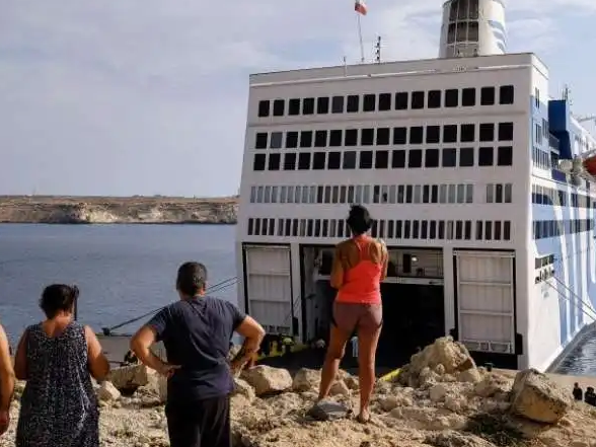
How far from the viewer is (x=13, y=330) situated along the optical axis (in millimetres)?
46440

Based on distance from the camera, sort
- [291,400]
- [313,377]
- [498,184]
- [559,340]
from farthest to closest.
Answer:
[559,340] → [498,184] → [313,377] → [291,400]

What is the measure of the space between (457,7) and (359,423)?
104 ft

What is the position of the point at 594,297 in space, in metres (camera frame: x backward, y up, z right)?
(-43.93, -3.89, 15.68)

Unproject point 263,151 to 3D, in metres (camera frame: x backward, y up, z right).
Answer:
(-29.66, 2.68, -1.31)

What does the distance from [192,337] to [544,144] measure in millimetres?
27116

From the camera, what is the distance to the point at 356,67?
2821cm

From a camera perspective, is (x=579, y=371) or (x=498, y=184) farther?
(x=579, y=371)

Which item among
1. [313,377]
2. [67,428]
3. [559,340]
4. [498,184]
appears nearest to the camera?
[67,428]

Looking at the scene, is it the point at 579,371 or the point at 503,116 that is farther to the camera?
the point at 579,371

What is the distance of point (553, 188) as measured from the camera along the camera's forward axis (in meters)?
32.2

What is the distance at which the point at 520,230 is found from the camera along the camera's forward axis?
1011 inches

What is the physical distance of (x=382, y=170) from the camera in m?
27.7

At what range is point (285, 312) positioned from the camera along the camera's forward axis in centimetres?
2916

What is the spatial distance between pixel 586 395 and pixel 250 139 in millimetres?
14910

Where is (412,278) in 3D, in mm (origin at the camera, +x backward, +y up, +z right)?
(-27707, -1847, 3854)

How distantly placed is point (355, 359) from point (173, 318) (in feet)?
74.0

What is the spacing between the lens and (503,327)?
26.7 metres

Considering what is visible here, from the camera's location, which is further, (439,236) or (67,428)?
(439,236)

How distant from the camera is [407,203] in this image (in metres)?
27.2

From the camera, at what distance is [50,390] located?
17.0 ft

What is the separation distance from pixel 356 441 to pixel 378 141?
21071 mm

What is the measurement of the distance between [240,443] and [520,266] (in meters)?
19.8
